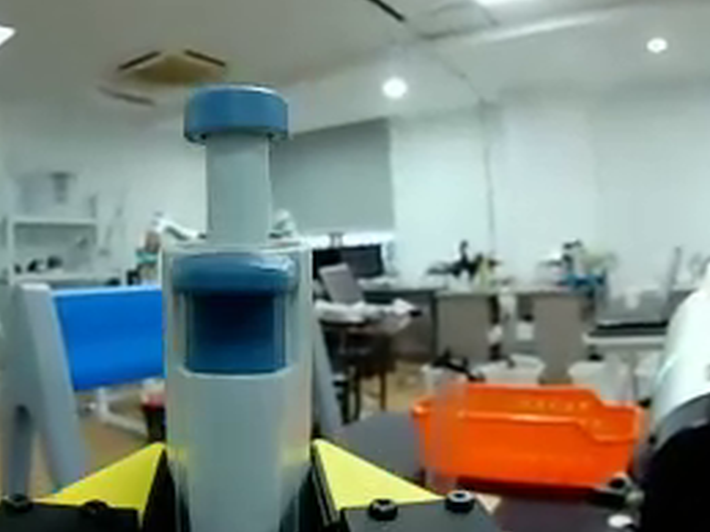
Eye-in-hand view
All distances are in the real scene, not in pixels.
A straight line from the spot at (692, 133) to the spot at (593, 409) would be 16 feet long.
In this photo, of the spot at (692, 133) and the spot at (355, 470), the more distant one is the spot at (692, 133).
Of the pair the spot at (560, 333) and the spot at (94, 248), the one farther out is the spot at (94, 248).
The spot at (615, 207) is farther from the camera than the spot at (593, 409) by 14 feet.
From where the picture was taken, the spot at (215, 61) is about 14 feet away.
Measured in 3D, the distance from the spot at (215, 61) to the spot at (560, 333) is 11 feet.
